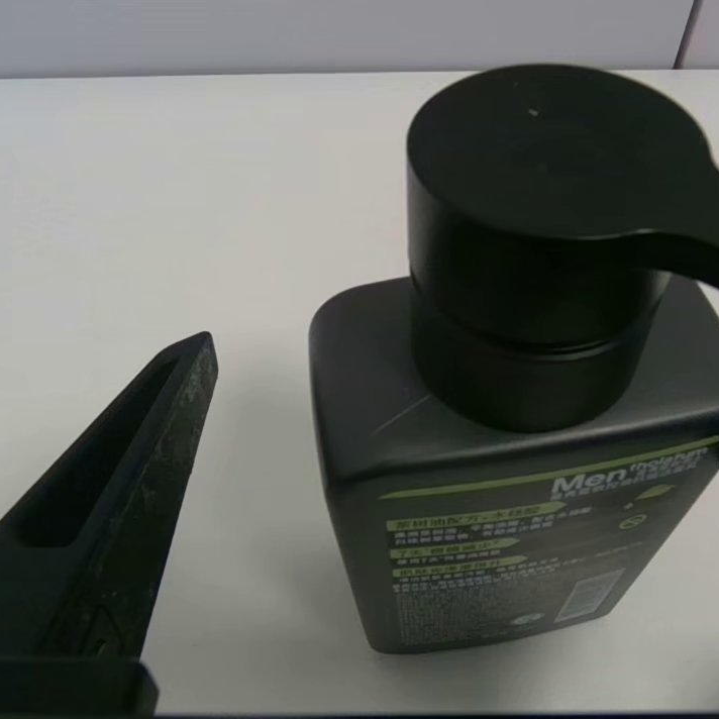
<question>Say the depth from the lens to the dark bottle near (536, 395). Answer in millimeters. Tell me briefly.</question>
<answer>Looks like 81mm.</answer>
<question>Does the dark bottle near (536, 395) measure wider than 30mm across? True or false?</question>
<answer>True.</answer>
